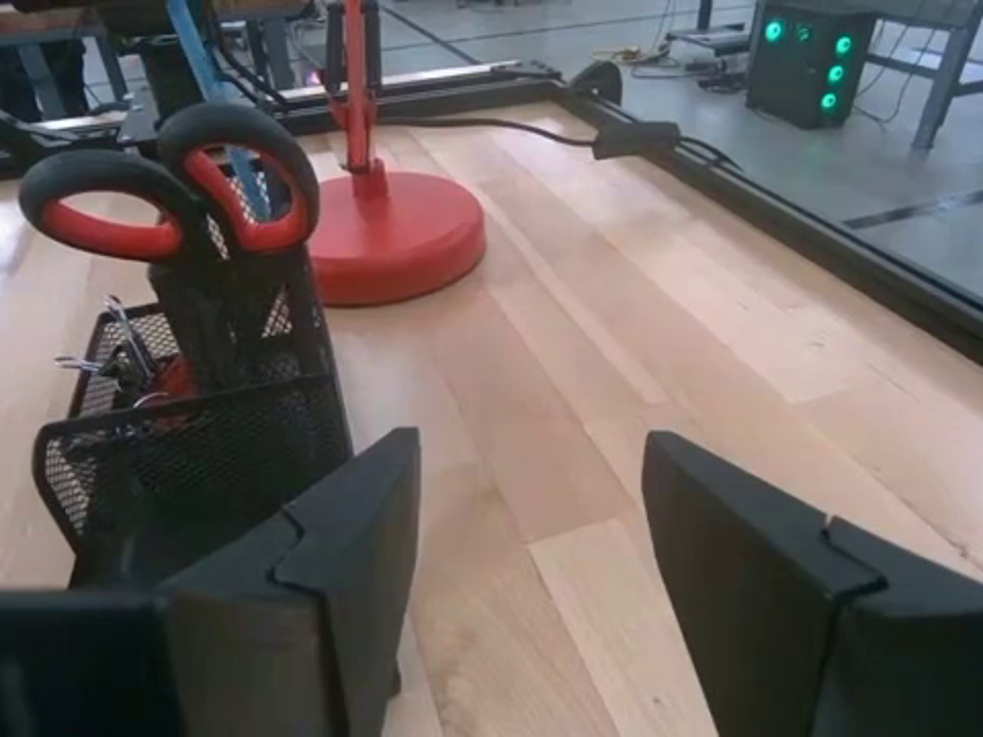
Relative to my gripper, is the scissors on the left or the right?
[A] right [B] left
[B] left

In the end effector frame, what up/down move lines me up with the scissors?
[A] down 3.9cm [B] up 3.9cm
[B] up 3.9cm

Tell me whether the jaws would still fall short of the scissors once pushed 4cm along their axis.
[A] Yes [B] No
[A] Yes

